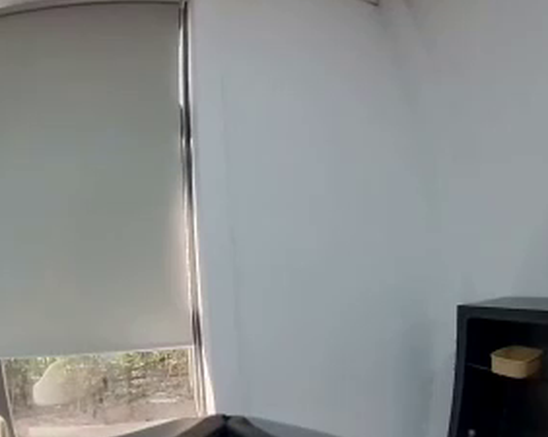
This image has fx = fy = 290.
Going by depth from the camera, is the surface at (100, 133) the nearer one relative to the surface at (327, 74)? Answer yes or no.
Yes.
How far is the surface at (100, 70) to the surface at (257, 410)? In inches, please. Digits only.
60.1
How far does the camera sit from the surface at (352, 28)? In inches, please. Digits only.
56.6
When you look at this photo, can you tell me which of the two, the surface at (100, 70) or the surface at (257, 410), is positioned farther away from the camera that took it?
surface at (100, 70)
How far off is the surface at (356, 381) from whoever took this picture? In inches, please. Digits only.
39.9
